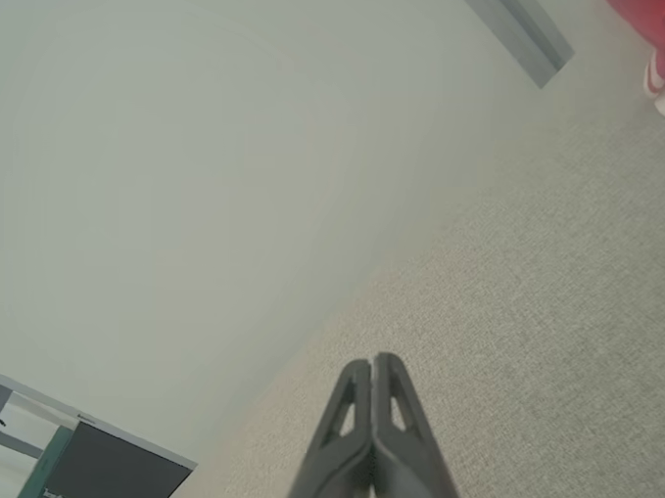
what depth is the point at (397, 100) at
Give it in m. Answer: That's 0.705 metres.
How much distance separates the camera from the point at (608, 344), in m? Answer: About 0.191 metres from the camera.
What's the z-distance of the point at (540, 24) from the camera, in m? Answer: The depth is 0.666 metres.
